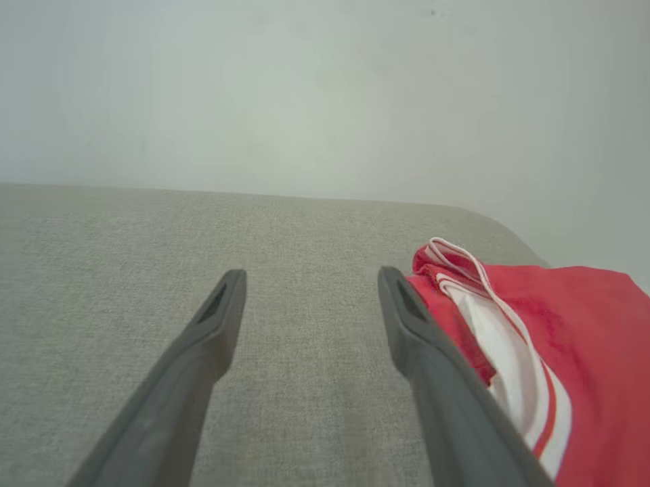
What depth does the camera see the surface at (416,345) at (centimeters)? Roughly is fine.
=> about 8cm
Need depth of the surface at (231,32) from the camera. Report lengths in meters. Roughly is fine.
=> about 0.44m
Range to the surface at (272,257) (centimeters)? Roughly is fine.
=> about 26cm
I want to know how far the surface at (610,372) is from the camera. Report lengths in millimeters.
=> about 152mm
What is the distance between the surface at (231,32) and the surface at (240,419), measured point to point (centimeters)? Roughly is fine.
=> about 47cm
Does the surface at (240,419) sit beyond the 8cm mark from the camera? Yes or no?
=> yes
